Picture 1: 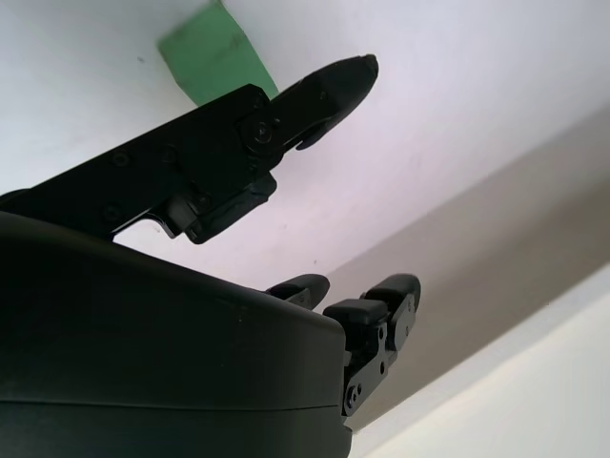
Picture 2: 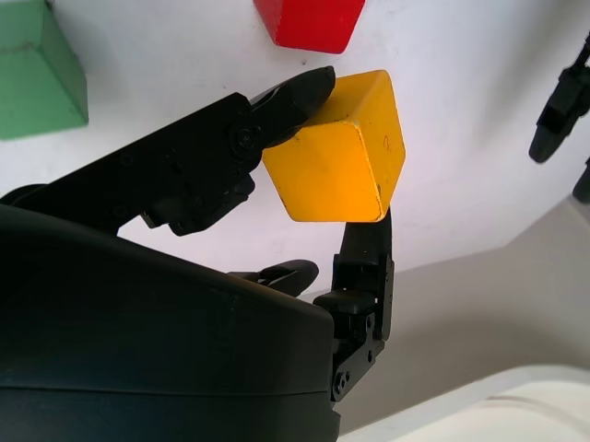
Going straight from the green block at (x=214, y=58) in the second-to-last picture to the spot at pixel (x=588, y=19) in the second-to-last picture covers 0.51 m.
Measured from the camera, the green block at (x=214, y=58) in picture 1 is 0.22 m away.
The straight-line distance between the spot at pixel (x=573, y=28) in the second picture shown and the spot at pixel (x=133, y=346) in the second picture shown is 0.44 m.
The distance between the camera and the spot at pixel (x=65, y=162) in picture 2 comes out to 0.28 m.
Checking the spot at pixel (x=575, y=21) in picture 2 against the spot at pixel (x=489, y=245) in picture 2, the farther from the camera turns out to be the spot at pixel (x=489, y=245) in picture 2.
